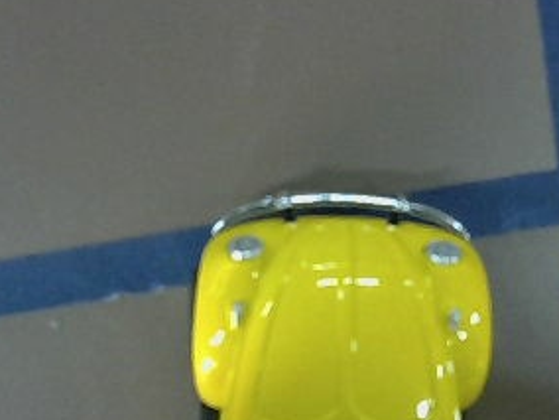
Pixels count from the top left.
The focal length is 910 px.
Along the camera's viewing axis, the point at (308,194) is 15 centimeters out.
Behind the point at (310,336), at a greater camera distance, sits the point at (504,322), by 3 centimeters.
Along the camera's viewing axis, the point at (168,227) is 16 centimeters out.
